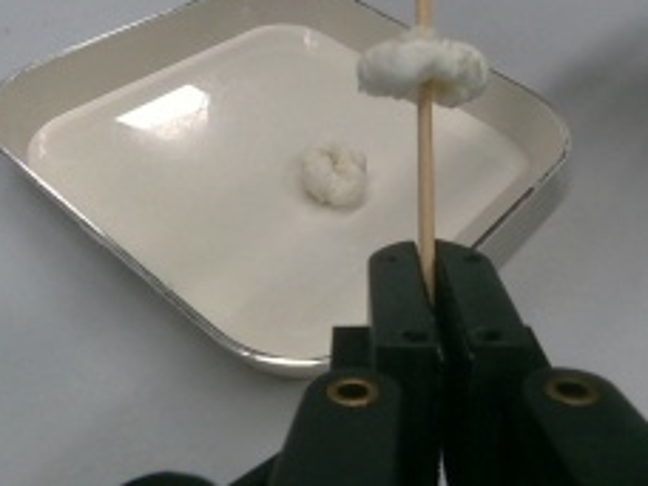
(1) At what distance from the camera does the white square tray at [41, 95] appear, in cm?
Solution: 21.0 centimeters from the camera.
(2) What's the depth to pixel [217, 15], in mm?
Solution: The depth is 252 millimeters.
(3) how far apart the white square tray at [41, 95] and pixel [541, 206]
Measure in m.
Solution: Roughly 0.173 meters.
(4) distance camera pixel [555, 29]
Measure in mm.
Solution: About 299 millimeters.
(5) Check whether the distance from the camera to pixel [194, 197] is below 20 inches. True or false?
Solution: true
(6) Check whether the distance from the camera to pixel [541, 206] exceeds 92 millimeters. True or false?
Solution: true
